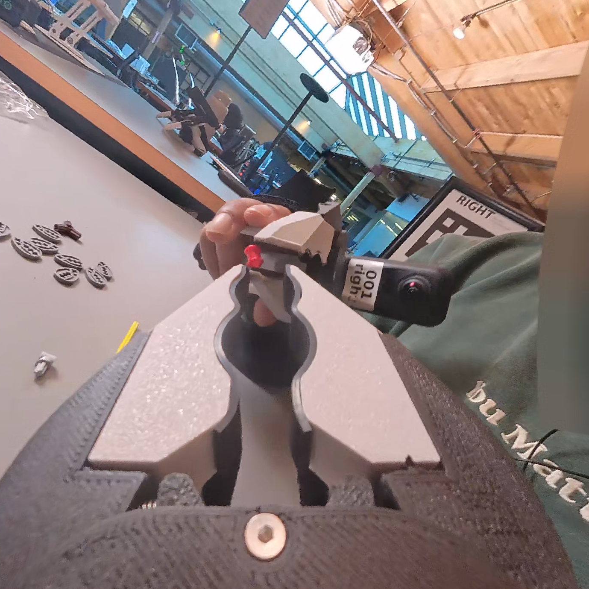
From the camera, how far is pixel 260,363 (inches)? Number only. 13.7
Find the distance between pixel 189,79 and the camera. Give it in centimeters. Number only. 451.1
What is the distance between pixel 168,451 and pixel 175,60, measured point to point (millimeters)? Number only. 6199
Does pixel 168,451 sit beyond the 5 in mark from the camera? no
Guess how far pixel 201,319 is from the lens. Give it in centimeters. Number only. 9.9
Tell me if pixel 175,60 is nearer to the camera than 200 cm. no
